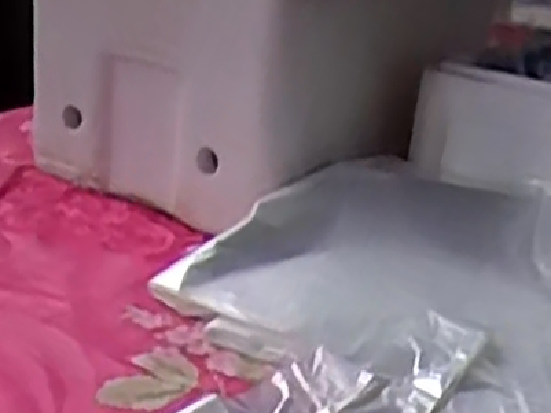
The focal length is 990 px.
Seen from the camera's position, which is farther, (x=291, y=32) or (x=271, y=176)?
(x=271, y=176)

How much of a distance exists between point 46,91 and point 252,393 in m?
0.422

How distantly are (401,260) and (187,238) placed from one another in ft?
0.612

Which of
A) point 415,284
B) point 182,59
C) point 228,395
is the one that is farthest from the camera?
point 182,59

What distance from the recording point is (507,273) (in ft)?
2.422

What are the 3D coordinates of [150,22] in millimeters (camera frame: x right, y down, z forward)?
(-103, -152, 813)

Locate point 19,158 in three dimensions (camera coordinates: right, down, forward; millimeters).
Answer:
(-247, -47, 948)

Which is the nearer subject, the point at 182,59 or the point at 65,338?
the point at 65,338

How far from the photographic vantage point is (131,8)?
0.813m

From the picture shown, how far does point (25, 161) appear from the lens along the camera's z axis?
3.081 feet

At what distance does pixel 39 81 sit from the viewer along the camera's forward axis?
91.2 cm

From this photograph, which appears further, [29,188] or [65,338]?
[29,188]

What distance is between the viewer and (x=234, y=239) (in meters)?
0.741

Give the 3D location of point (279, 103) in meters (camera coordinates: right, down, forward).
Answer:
(0.003, -0.086, 0.830)

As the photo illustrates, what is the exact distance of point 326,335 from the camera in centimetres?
65.4

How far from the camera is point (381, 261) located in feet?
2.464

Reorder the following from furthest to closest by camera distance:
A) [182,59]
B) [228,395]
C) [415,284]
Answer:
1. [182,59]
2. [415,284]
3. [228,395]

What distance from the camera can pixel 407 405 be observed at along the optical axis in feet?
2.014

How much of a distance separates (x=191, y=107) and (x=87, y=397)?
0.316 meters

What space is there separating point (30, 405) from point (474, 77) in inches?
19.49

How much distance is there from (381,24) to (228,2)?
13.6 cm

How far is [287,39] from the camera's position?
78.0 centimetres

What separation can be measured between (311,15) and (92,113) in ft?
0.759
